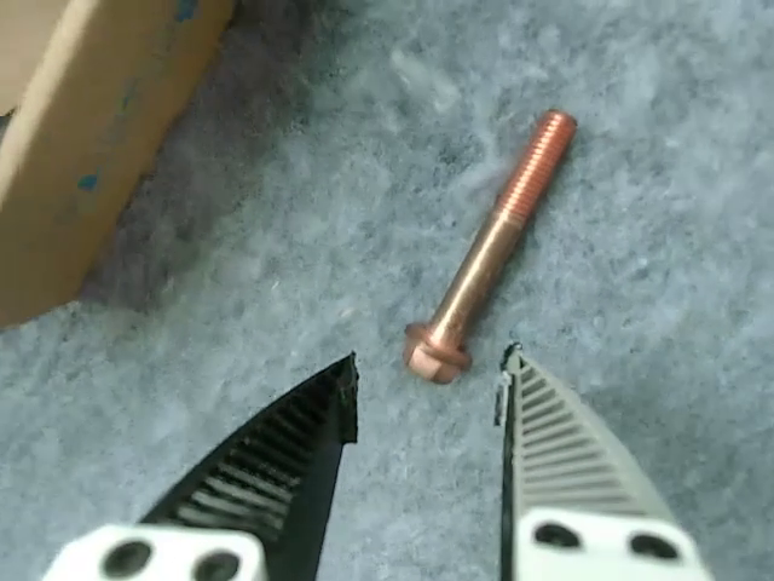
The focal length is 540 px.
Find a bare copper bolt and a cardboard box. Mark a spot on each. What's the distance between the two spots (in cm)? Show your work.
Bare copper bolt: at (437, 356), depth: about 14.6 cm
Cardboard box: at (98, 73), depth: about 10.8 cm
Difference across the image: about 9.3 cm
Depth difference = 14.6 - 10.8 = 3.8 cm
Distance = sqrt(difference across the image^2 + depth difference^2) = sqrt(9.3^2 + 3.8^2) = 10.0 cm
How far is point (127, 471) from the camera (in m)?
0.179
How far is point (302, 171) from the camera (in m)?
0.149
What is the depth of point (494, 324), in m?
0.154
